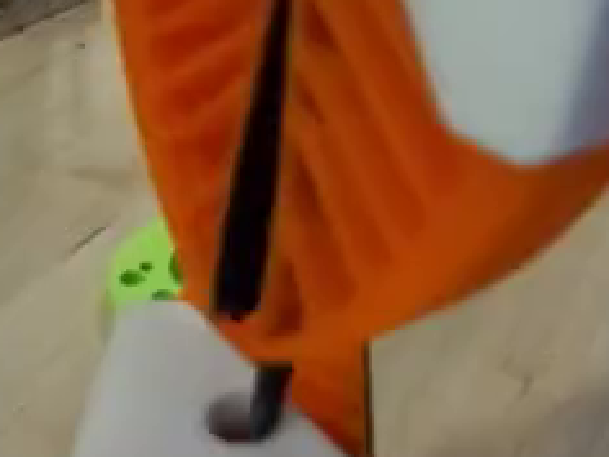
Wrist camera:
* **nearest to cam (the spot at pixel 202,355|the spot at pixel 313,1):** The spot at pixel 313,1
* **the spot at pixel 83,264 / the spot at pixel 313,1 distance:** 34.3 cm
* **the spot at pixel 99,331 range from camera:** 40.2 cm
* **nearer to lens (the spot at pixel 189,404 / the spot at pixel 548,89):** The spot at pixel 548,89
* **sensor-to-spot at pixel 83,264 distance:** 43.6 cm
* **the spot at pixel 336,233 range from camera:** 12.0 cm
* **the spot at pixel 99,331 → the spot at pixel 202,355 length:** 24.3 cm
